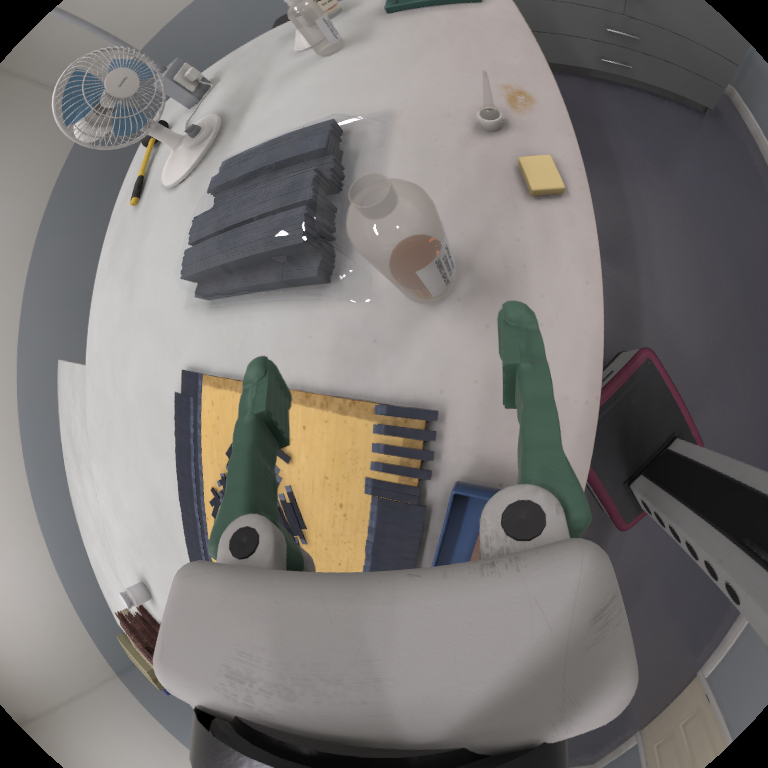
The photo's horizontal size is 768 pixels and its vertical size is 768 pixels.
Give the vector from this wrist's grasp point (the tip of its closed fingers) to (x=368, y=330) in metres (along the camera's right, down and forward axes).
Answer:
(-0.017, -0.043, 0.179)

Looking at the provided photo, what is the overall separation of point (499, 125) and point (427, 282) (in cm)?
24.8

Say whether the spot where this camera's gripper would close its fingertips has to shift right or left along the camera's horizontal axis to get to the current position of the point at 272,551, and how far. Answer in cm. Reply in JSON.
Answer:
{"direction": "left", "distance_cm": 2.6}

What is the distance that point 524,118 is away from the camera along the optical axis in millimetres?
241

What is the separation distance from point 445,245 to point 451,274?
5.0cm

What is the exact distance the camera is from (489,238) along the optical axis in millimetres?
269

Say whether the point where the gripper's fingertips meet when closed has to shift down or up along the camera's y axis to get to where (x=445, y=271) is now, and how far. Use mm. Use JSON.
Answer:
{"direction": "up", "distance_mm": 78}

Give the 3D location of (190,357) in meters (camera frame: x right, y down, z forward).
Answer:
(-0.314, -0.043, 0.419)

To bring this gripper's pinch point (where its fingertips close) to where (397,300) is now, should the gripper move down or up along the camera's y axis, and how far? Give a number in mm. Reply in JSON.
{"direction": "up", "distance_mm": 72}

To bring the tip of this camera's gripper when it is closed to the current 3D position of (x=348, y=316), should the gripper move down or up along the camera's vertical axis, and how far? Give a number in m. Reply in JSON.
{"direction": "up", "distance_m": 0.060}

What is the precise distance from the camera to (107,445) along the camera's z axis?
591 mm

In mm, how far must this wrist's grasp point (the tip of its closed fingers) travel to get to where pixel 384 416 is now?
173

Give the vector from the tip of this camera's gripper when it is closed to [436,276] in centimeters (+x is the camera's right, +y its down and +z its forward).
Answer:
(4.1, -7.1, 9.0)

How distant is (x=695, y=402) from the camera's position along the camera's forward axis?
69.6 cm

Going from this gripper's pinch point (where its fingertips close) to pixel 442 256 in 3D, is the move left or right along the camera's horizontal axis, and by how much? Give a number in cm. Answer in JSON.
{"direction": "right", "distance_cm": 4.2}

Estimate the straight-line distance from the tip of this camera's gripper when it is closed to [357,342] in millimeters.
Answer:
189

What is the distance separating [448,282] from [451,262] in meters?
0.023

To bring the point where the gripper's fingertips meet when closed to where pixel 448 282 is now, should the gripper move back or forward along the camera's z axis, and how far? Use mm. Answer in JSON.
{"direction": "forward", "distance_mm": 120}

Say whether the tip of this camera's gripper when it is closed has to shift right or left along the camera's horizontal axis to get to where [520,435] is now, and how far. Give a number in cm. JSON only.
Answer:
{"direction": "right", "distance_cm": 3.6}

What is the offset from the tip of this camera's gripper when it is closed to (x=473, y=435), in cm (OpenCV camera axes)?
(8.6, 6.4, 14.6)
